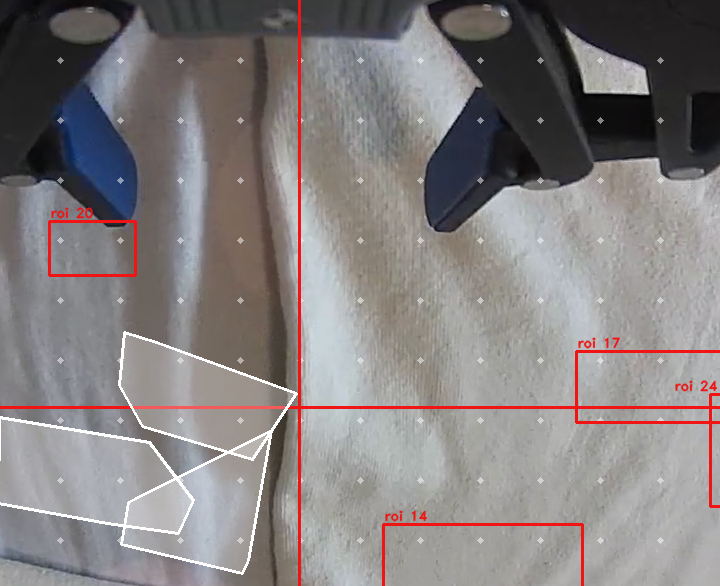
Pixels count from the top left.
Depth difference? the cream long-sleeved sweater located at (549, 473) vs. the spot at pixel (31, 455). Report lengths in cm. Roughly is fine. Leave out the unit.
7

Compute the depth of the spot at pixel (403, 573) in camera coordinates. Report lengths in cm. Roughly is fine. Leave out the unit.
26

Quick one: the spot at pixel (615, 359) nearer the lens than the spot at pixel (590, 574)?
Yes

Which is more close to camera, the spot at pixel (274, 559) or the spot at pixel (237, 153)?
spot at pixel (237, 153)

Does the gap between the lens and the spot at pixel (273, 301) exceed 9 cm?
Yes

